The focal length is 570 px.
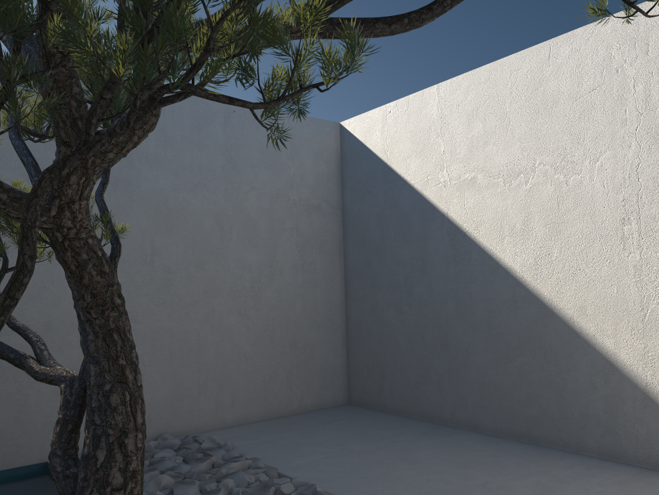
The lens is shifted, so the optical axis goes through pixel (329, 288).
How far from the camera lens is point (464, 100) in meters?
4.39

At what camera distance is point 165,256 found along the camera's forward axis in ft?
14.7

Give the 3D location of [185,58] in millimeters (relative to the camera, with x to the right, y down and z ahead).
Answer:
(-572, -911, 2252)

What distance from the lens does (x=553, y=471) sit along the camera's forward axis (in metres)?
3.39

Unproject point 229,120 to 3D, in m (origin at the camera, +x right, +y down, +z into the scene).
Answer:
(-0.85, -1.43, 4.84)

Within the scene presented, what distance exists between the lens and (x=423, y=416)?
15.8 ft

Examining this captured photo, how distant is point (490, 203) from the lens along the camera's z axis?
166 inches

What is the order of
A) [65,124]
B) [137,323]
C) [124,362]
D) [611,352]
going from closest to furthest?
[65,124], [124,362], [611,352], [137,323]

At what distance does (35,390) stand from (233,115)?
8.73 ft

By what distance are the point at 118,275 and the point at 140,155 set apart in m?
0.94

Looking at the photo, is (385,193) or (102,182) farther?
(385,193)

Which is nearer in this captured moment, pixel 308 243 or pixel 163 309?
pixel 163 309

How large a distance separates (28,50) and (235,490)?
2568 millimetres

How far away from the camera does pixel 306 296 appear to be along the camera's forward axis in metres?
5.30

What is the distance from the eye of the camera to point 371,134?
524cm

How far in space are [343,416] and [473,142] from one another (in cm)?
254

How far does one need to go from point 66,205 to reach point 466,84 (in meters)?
3.76

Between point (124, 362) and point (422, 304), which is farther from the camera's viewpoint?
point (422, 304)

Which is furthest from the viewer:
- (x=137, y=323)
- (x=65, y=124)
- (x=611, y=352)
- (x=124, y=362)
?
(x=137, y=323)

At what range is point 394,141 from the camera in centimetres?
500

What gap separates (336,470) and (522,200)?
2.24 m

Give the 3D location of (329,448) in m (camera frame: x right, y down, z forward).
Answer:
(0.00, 1.13, 4.03)

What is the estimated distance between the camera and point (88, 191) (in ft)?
4.30
